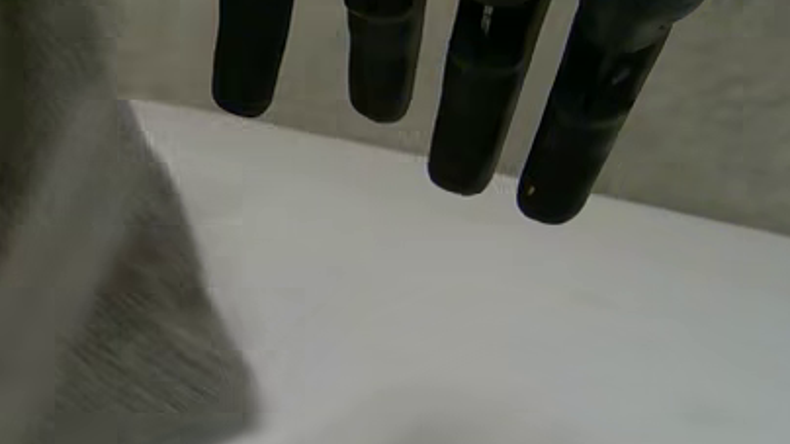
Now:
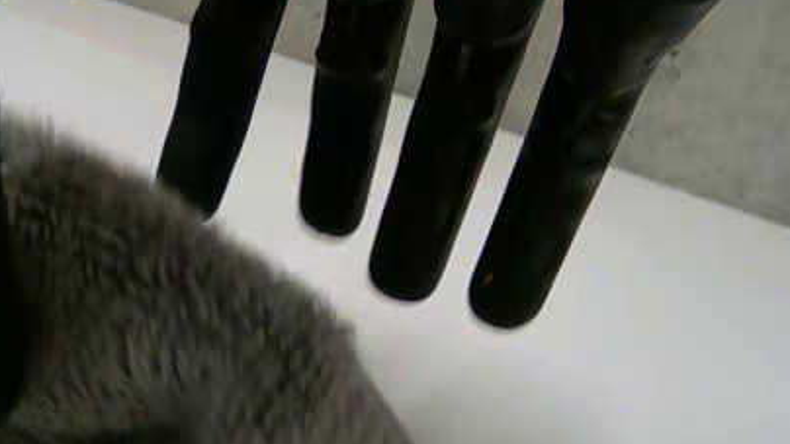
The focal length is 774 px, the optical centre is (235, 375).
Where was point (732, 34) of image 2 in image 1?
out of view
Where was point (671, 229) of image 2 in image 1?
out of view
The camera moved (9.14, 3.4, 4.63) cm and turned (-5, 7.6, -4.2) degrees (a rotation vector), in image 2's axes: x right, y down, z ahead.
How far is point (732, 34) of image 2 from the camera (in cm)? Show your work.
Same point in image 1: out of view, so can't triangulate
Depth ~ 47.0 cm
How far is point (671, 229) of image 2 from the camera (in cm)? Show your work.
Same point in image 1: out of view, so can't triangulate
Depth ~ 43.5 cm
